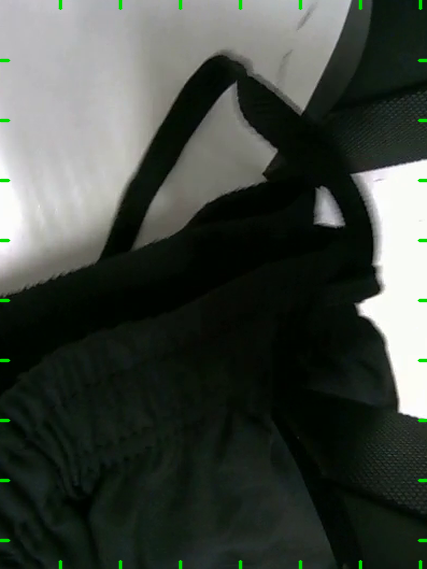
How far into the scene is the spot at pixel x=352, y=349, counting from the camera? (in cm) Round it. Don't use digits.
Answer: Fifteen centimetres
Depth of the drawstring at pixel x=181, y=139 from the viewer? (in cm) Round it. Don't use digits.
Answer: Thirteen centimetres
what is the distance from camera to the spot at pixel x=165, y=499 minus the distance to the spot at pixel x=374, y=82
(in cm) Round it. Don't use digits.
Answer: Seven centimetres
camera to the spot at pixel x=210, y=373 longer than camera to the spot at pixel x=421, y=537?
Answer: Yep
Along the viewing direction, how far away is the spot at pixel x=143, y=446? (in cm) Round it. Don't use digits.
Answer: Thirteen centimetres
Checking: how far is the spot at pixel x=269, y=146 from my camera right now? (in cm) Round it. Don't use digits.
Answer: Fifteen centimetres
